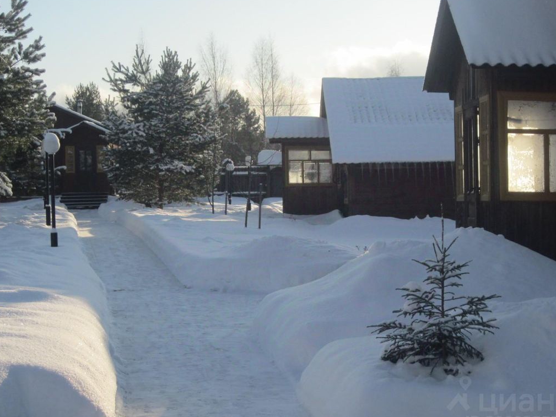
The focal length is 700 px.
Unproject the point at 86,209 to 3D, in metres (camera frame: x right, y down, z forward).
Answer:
(-10.37, 0.06, 38.23)

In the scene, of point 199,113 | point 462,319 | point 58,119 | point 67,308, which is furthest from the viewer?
point 58,119

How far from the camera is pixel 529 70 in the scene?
37.6ft

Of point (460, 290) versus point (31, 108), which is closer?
point (460, 290)

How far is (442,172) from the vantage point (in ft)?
81.6

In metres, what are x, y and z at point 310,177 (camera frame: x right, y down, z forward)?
(1.32, -1.25, 28.32)

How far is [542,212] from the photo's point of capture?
37.7 feet

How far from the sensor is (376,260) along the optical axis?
874 centimetres

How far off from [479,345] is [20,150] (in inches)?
1255

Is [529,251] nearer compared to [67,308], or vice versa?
[67,308]

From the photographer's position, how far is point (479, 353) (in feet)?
16.5

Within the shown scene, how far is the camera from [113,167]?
107 ft

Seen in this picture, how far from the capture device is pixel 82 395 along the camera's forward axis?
5.11 metres

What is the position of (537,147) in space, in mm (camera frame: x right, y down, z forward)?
(4335, -1013, 11566)

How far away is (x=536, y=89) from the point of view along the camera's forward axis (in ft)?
37.8

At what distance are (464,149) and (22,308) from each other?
338 inches

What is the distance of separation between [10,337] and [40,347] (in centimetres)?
34

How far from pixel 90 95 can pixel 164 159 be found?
33.4 metres

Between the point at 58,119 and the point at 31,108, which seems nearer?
the point at 31,108

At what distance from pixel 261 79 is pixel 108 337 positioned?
4868 cm

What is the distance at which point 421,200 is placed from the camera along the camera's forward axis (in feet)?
81.8

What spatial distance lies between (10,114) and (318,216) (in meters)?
11.7

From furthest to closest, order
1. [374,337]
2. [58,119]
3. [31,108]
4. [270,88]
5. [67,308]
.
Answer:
[270,88] → [58,119] → [31,108] → [67,308] → [374,337]
